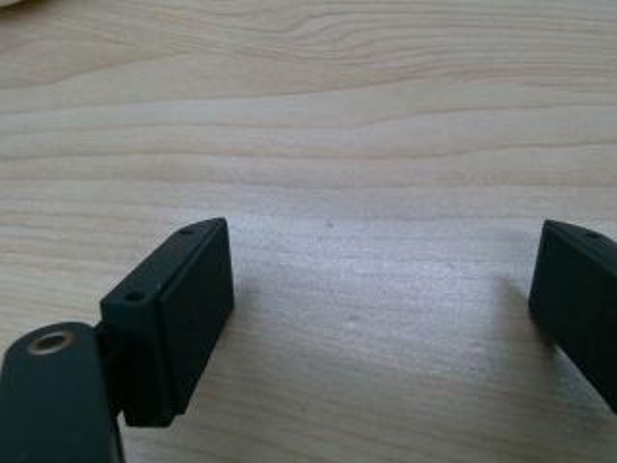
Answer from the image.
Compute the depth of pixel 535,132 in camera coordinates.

around 12.1 centimetres

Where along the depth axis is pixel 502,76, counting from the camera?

around 13.3 centimetres

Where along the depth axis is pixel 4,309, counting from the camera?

around 10.8 centimetres

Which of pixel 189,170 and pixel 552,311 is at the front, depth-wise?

pixel 552,311

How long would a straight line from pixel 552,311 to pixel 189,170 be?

around 9.9 centimetres

